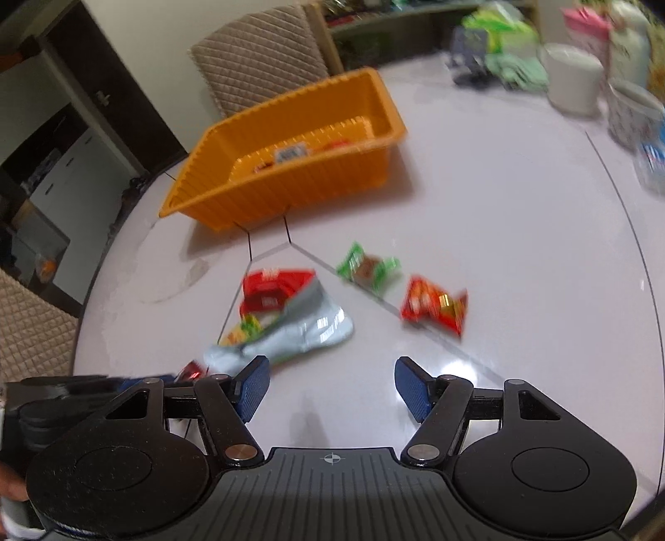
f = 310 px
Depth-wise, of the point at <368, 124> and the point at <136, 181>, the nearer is the point at <368, 124>.
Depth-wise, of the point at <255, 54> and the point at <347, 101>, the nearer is the point at <347, 101>.
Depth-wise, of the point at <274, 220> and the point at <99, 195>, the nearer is the point at <274, 220>.
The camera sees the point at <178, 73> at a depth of 98.3 centimeters.
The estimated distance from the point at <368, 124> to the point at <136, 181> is 305.2 centimeters.
